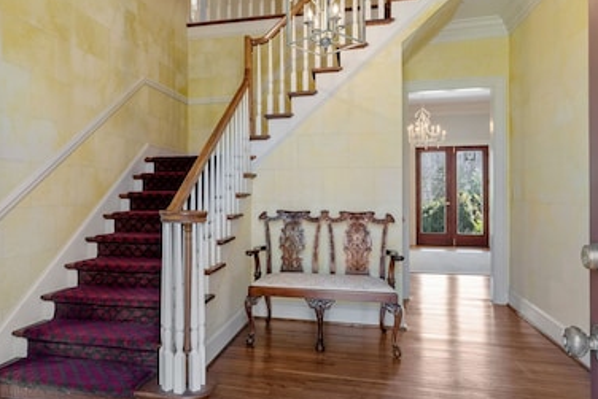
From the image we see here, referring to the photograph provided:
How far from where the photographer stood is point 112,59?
3.82m

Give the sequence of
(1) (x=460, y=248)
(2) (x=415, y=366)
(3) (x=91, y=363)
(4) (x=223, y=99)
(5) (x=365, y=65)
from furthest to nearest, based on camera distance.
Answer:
(1) (x=460, y=248) > (4) (x=223, y=99) > (5) (x=365, y=65) > (2) (x=415, y=366) > (3) (x=91, y=363)

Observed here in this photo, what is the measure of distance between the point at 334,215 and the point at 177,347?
224 centimetres

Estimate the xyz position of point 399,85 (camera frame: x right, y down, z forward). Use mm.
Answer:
(907, -1056, 4178)

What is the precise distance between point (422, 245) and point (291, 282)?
279 inches

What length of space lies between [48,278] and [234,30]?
3642 mm

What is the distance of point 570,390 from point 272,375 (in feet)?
5.92

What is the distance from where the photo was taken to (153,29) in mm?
4548

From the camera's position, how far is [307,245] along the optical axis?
4.26 m

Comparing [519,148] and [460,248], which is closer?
[519,148]

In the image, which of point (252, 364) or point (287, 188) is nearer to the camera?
point (252, 364)

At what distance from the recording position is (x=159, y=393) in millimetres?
2354

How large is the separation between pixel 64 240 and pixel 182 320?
4.77 feet

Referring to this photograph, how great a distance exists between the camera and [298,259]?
4223mm

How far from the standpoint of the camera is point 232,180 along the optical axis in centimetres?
386

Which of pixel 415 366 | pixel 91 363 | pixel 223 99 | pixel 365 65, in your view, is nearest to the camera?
pixel 91 363

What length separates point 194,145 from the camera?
5545mm

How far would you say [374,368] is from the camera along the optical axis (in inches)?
123

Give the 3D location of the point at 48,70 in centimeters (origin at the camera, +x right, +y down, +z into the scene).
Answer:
(-179, -92, 301)

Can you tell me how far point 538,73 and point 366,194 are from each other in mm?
1797

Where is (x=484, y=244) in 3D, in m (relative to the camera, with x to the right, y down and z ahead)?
(3.98, 0.96, 10.15)

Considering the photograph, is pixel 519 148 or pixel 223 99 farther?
pixel 223 99

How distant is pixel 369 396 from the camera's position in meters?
2.69
